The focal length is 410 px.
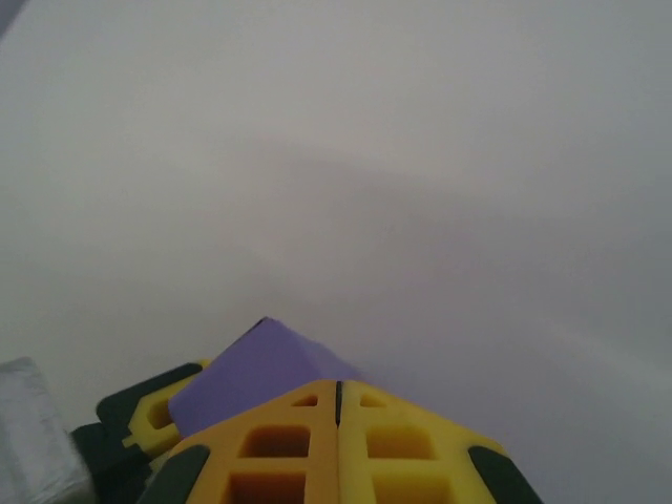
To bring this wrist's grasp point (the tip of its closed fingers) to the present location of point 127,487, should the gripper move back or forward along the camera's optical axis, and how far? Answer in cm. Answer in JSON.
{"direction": "forward", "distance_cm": 3.6}

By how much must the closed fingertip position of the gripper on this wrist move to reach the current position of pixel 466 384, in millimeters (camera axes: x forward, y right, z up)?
(105, 61, -29)

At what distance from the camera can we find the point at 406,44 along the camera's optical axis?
27.3cm

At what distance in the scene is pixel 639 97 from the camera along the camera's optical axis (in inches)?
8.45

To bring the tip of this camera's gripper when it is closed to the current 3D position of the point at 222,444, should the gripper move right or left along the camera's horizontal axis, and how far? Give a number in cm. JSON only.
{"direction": "left", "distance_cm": 2.0}

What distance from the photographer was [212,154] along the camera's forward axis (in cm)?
29.8

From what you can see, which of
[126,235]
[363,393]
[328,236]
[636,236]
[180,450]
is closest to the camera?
[180,450]

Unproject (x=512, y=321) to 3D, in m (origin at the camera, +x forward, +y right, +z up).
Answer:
(0.201, 0.086, -0.035)

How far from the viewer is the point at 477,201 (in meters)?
0.23

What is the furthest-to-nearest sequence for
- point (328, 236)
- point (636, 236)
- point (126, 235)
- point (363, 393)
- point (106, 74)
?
1. point (106, 74)
2. point (126, 235)
3. point (328, 236)
4. point (636, 236)
5. point (363, 393)

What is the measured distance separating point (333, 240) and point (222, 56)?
19.4 cm

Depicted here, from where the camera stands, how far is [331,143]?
0.27 metres

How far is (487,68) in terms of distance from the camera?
248 mm

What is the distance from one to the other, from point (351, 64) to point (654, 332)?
9.24 inches

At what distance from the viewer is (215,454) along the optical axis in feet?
0.21

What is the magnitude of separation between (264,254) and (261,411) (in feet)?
0.61

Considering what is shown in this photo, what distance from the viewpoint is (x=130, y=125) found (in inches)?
13.27

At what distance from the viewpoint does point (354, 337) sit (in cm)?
22.3

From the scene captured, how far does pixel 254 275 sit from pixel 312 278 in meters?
0.04

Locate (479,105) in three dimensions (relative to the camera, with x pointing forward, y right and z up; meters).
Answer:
(0.242, 0.084, 0.087)

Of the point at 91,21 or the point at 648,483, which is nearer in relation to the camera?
the point at 648,483

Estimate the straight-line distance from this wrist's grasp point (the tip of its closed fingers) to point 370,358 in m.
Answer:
0.13

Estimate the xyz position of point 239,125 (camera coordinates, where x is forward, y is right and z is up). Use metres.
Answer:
(0.298, -0.072, 0.092)

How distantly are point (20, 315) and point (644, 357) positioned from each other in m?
0.40

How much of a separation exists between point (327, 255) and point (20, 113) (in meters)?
0.36

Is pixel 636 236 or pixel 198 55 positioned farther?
pixel 198 55

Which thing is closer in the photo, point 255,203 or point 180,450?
point 180,450
